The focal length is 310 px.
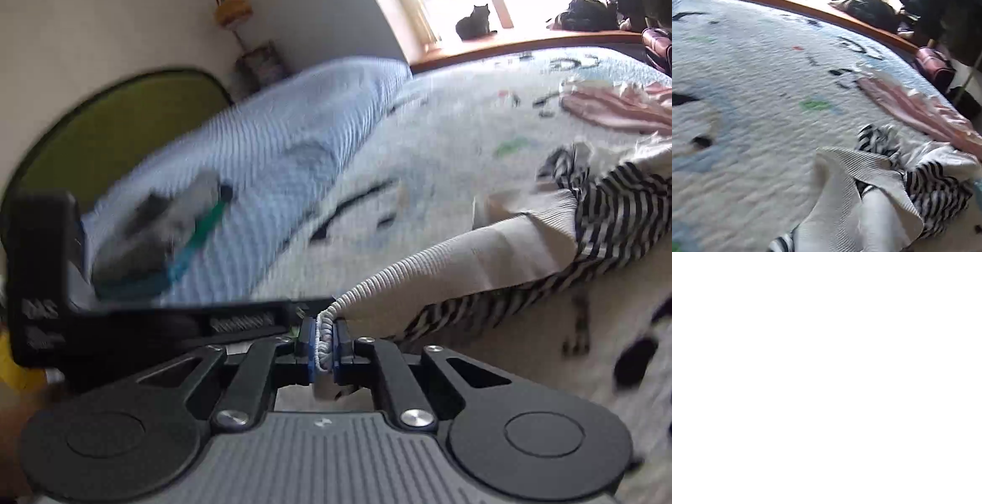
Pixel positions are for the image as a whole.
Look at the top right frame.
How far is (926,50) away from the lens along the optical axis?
1.90 m

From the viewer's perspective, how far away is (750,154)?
375 millimetres

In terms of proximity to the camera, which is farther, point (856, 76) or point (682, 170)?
point (856, 76)

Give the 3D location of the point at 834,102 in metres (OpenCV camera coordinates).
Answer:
(0.016, -0.046, 0.609)

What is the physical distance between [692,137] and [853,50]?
832 millimetres

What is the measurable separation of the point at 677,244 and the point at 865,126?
413 mm

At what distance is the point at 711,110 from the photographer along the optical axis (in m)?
0.43

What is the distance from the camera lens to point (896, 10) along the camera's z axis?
95.03 inches

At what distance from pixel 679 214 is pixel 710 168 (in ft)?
0.26

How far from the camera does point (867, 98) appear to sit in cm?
71.1

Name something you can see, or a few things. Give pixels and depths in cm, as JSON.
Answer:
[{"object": "quilted bedspread", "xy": [697, 172], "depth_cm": 31.2}]

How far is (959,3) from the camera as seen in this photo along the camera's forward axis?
1.40 metres

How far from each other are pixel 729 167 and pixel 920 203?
24.6 centimetres

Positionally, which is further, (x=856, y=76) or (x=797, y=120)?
(x=856, y=76)

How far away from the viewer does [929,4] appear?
1524 millimetres

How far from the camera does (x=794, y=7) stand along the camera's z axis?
1771 mm

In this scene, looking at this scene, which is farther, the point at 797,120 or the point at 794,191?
the point at 797,120

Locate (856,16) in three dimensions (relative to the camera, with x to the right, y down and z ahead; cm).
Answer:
(23.3, -78.5, 207.7)
